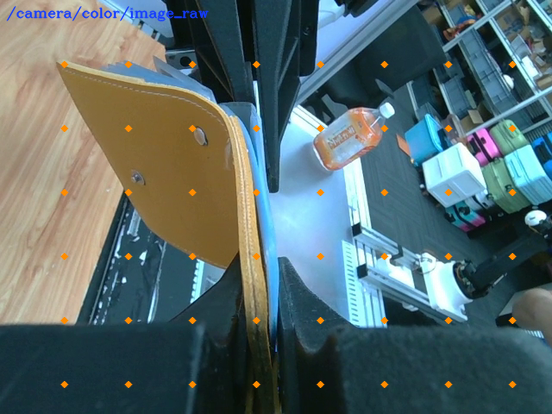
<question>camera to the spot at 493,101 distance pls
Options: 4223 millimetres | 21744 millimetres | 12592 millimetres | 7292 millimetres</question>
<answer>4223 millimetres</answer>
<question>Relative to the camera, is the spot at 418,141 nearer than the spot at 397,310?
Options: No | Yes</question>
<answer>No</answer>
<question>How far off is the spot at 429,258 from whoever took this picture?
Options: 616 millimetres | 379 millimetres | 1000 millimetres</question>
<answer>1000 millimetres</answer>
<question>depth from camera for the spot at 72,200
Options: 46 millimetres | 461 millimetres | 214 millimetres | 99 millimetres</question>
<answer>461 millimetres</answer>
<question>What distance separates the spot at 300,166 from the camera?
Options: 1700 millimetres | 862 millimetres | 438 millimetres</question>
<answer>862 millimetres</answer>
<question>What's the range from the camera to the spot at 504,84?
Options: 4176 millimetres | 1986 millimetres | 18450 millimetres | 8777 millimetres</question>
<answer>4176 millimetres</answer>
